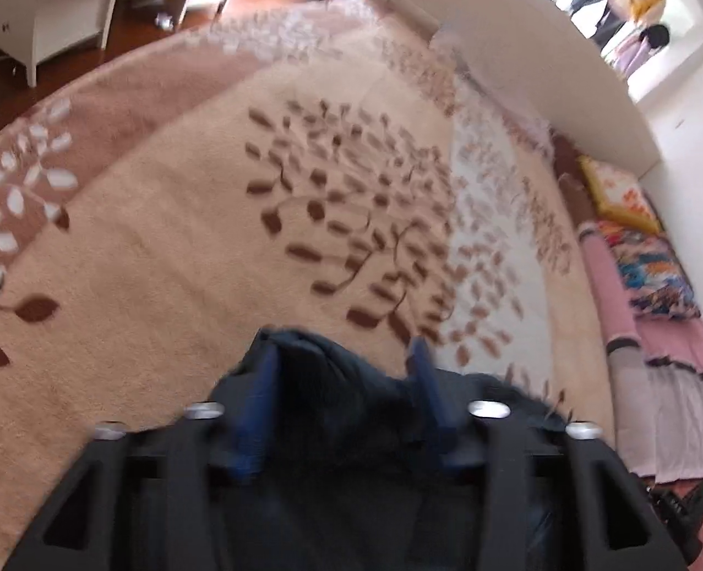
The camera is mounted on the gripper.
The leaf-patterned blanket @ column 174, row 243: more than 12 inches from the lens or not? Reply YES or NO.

NO

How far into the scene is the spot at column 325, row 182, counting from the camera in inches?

12.7

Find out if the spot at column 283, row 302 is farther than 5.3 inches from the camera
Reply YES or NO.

YES

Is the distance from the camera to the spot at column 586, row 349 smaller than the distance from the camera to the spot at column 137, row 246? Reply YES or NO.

NO

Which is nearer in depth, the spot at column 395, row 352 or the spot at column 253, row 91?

spot at column 395, row 352

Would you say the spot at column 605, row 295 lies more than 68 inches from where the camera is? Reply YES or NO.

NO

